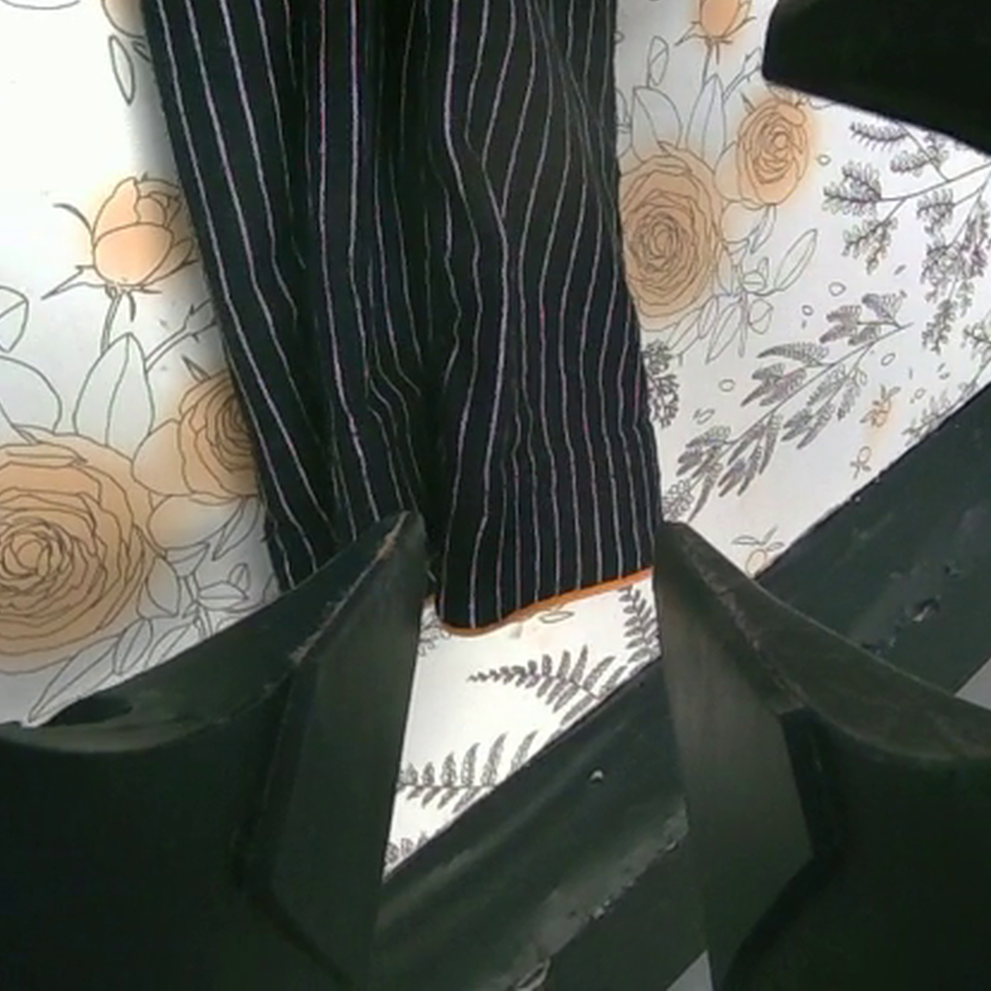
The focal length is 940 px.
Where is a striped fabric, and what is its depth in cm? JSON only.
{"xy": [380, 17], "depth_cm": 15.2}
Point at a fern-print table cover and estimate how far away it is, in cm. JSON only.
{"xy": [29, 507], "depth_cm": 15.6}
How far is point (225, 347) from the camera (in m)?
0.164
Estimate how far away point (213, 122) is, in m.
0.147
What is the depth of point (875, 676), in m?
0.085
